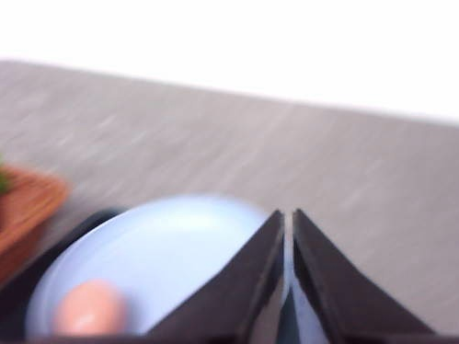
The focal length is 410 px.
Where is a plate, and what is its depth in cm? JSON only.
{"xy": [161, 249], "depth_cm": 40.0}
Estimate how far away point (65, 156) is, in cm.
56.1
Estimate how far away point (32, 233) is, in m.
0.373
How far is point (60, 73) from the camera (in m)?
0.834
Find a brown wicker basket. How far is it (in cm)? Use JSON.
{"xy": [36, 194], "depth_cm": 40.6}
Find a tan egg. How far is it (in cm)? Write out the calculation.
Pixel: (91, 309)
Opposite edges: (57, 307), (124, 307)
Span in the image = 124 - 57 = 67 px
Real span: about 5.0 cm
Distance from the camera = focal length * real span / span in the image = 410 * 5.0 / 67 = 30.6 cm
